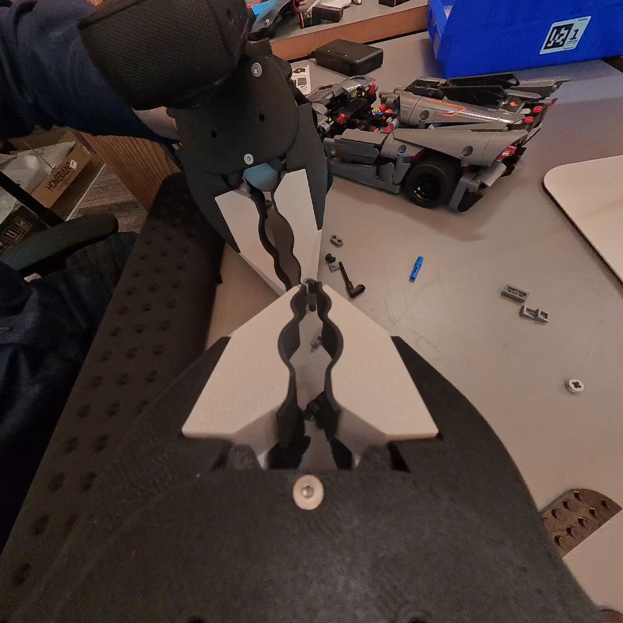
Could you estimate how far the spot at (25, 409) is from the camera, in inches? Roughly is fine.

9 in.

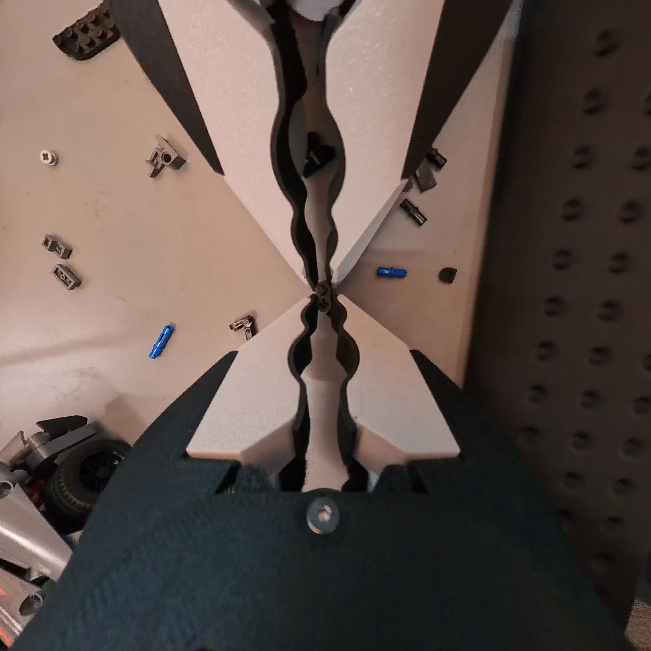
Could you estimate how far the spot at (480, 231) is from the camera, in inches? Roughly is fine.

6 in.

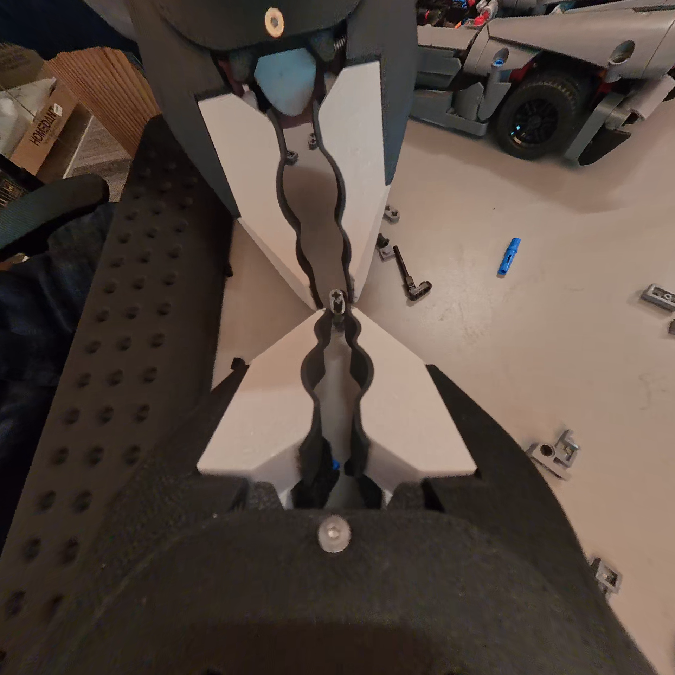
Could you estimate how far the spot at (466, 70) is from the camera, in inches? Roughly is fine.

7 in.

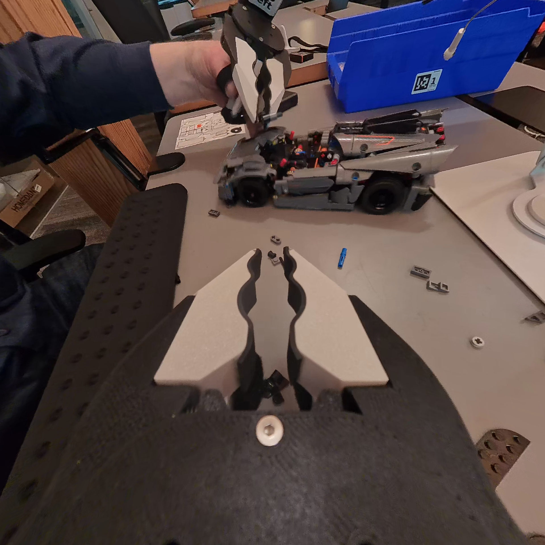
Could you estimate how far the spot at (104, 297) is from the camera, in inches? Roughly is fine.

9 in.

